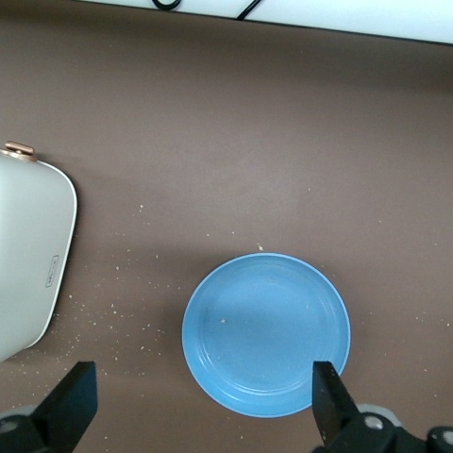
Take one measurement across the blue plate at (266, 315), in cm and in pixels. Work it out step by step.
Real size ≈ 19.8 cm
Edges: (208, 394), (321, 274)
Apparent size = sqrt((321 - 208)^2 + (394 - 274)^2) = 165 px
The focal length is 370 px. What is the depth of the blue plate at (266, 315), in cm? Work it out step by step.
Depth = focal length * real size / apparent size = 370 * 19.8 / 165 = 44.4 cm
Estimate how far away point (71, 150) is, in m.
0.450
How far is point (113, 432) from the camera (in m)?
0.466
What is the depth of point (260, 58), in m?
0.441
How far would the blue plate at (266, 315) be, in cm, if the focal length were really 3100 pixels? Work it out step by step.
Depth = focal length * real size / apparent size = 3100 * 19.8 / 165 = 372.0 cm
